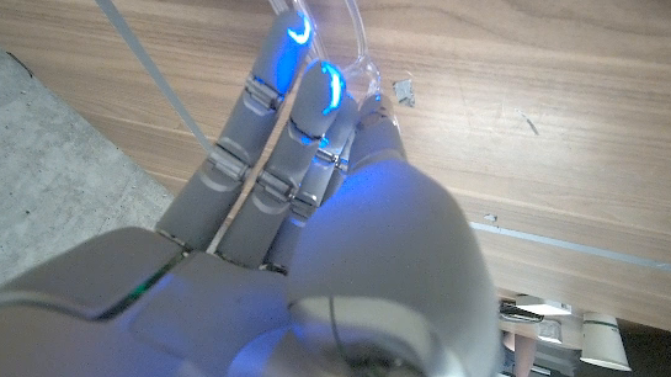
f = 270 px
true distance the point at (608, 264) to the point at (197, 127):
60 centimetres
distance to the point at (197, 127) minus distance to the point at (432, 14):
19 centimetres
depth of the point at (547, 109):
22 centimetres
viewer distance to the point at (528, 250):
42 centimetres
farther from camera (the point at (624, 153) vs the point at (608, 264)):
the point at (608, 264)
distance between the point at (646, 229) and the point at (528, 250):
13 centimetres
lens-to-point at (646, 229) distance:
31 centimetres
